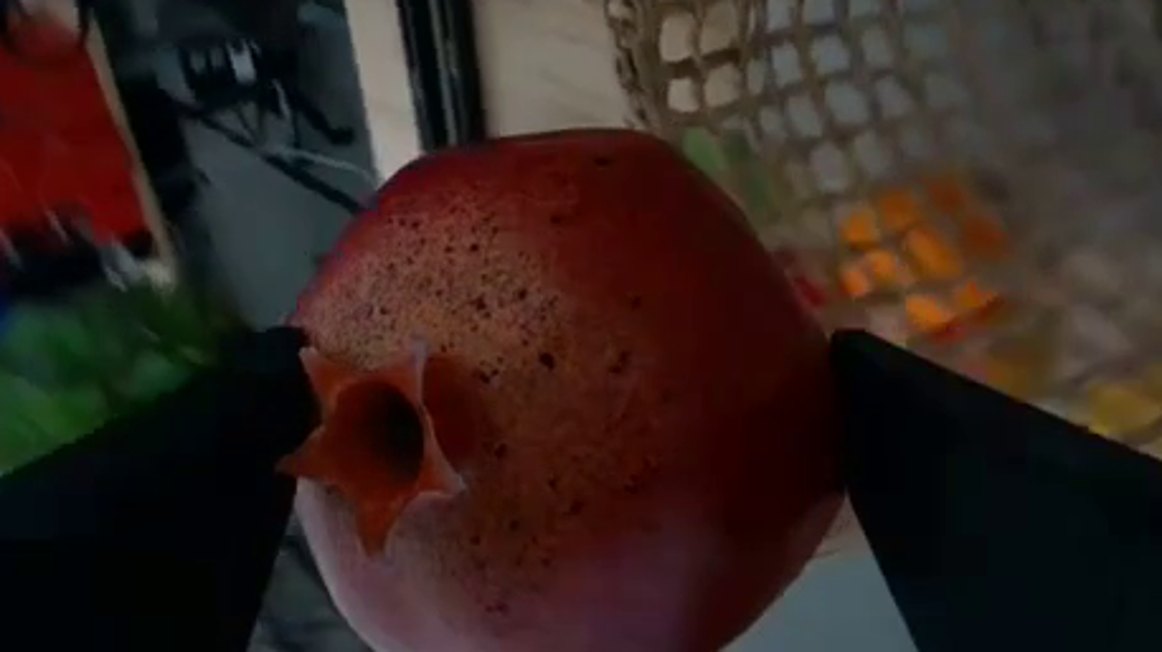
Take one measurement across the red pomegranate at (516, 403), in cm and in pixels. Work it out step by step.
Physical size ~ 5.7 cm
Endpoints: (323, 403), (833, 403)
Size in the image = 833 - 323 = 510 px
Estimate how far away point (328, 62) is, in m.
2.81
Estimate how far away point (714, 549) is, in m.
0.09
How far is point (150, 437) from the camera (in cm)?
7.2
